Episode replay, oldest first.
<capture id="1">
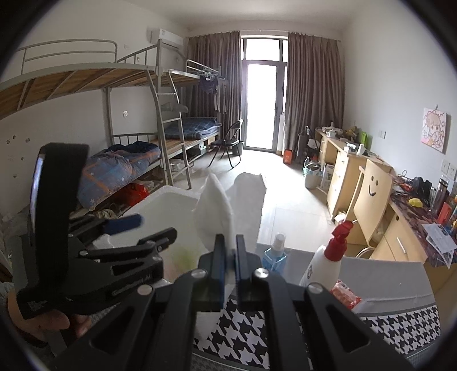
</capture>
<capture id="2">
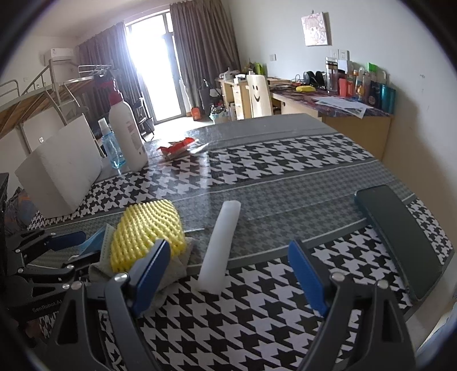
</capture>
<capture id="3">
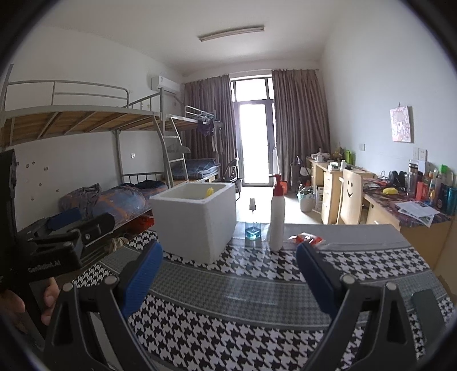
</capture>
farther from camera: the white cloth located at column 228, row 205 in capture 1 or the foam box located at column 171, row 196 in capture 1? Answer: the foam box
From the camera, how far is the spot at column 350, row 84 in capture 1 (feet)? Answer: 6.9 feet
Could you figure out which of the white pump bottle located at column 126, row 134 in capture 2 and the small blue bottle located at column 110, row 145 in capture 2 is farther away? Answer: the small blue bottle
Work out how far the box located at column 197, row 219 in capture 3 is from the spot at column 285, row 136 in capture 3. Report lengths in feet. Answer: 12.0 feet
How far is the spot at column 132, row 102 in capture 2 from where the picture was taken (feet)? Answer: 9.4 feet
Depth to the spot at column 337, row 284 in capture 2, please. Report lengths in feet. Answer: 0.2 feet
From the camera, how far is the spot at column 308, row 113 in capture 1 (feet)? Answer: 9.7 feet
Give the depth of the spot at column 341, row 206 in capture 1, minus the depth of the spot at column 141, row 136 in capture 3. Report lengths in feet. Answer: -4.2 feet
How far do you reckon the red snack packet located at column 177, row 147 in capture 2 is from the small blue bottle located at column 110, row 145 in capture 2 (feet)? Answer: 0.6 feet
